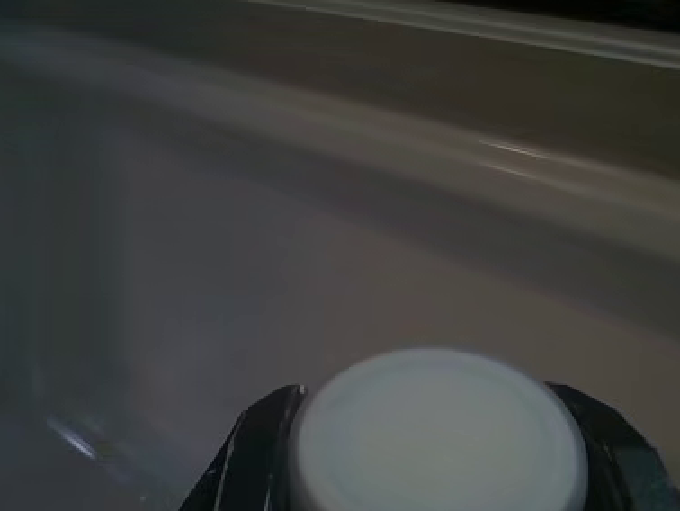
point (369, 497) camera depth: 8 centimeters.
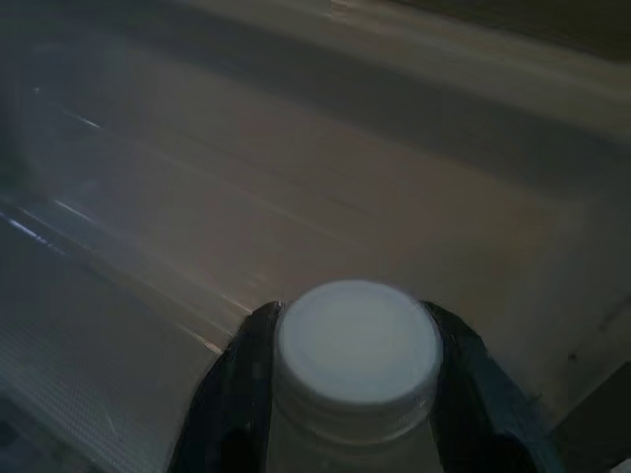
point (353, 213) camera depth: 20 centimeters.
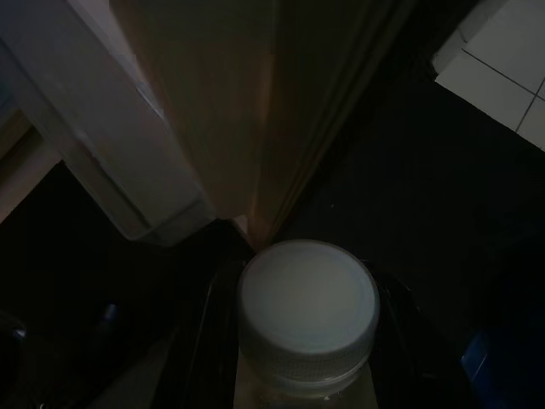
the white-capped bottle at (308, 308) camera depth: 8 centimeters.
